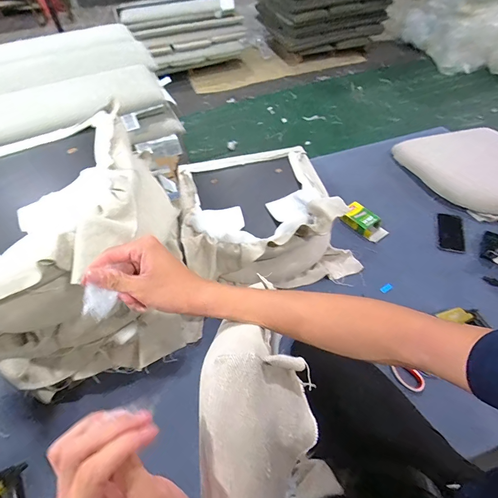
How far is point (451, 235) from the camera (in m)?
0.977
